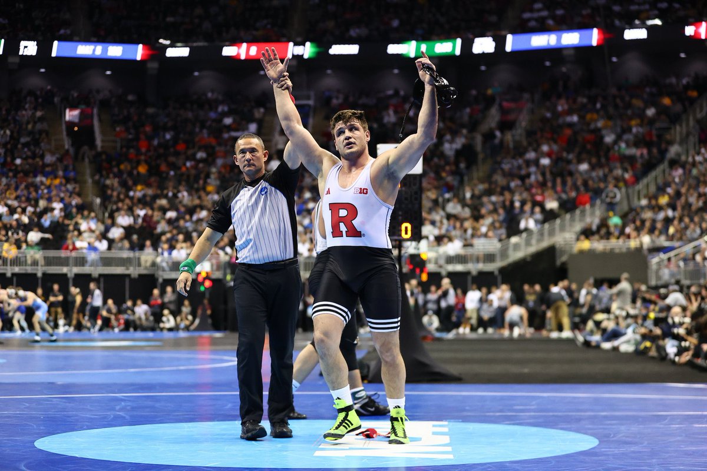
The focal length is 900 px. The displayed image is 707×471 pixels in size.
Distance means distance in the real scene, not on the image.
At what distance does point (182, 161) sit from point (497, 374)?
28101mm

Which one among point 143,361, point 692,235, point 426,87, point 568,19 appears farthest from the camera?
point 568,19

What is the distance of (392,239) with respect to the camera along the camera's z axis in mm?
11914

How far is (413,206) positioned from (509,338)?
46.9ft

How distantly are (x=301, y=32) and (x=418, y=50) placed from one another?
241 inches

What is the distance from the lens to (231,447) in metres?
6.02

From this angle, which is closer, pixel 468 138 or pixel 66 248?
pixel 66 248

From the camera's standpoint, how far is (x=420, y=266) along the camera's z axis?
65.9 feet

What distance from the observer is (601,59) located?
42.5 meters

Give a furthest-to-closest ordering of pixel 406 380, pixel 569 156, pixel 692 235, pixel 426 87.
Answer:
pixel 569 156 > pixel 692 235 > pixel 406 380 > pixel 426 87

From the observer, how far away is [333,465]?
525cm

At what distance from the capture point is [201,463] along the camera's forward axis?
5309 mm

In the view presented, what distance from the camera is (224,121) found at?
41.8 meters

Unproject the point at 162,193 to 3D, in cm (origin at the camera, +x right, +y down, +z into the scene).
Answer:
(-756, -167, 3566)

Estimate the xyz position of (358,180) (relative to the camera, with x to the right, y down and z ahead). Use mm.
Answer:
(35, -385, 6297)

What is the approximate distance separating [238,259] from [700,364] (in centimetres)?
910

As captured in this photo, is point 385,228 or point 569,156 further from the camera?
point 569,156

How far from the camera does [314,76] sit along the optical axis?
1784 inches

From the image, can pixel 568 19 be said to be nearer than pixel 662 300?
No

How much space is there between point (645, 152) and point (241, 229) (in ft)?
103

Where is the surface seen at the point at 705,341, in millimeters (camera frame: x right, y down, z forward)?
(5295, 1600, 13555)

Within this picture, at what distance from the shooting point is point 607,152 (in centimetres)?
3606

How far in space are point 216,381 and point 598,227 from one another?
71.1ft
